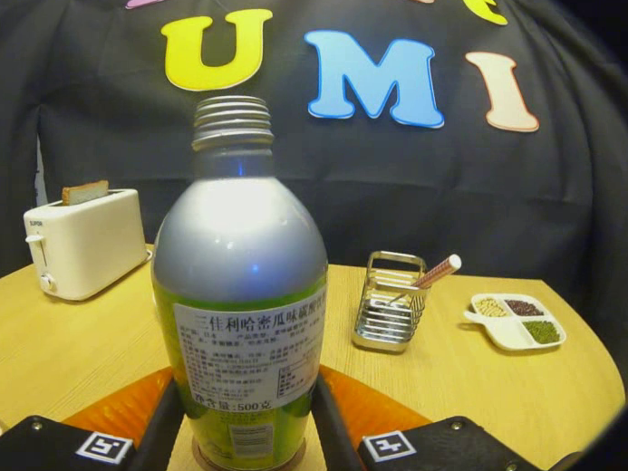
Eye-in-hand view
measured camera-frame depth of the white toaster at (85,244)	35.1 cm
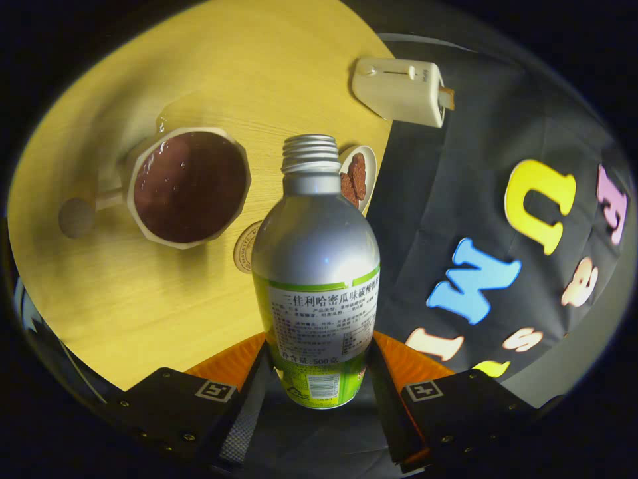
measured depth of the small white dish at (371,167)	52.4 cm
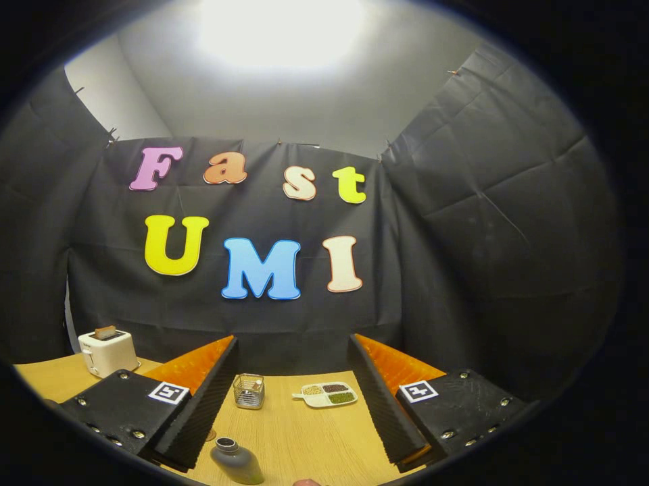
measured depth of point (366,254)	99.0 cm
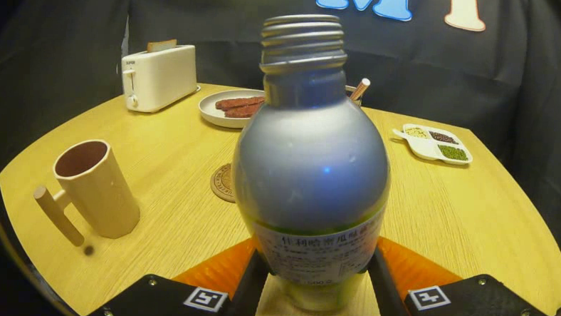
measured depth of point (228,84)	84.5 cm
